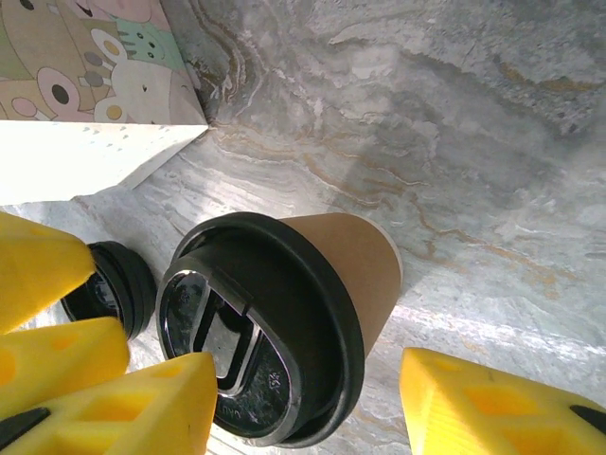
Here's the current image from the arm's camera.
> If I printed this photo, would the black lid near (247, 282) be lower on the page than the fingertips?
no
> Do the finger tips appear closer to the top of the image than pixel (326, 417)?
yes
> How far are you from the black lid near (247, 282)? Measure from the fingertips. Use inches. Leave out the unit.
1.2
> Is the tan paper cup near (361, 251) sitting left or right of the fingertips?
right
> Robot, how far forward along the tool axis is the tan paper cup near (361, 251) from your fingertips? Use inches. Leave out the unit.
2.6
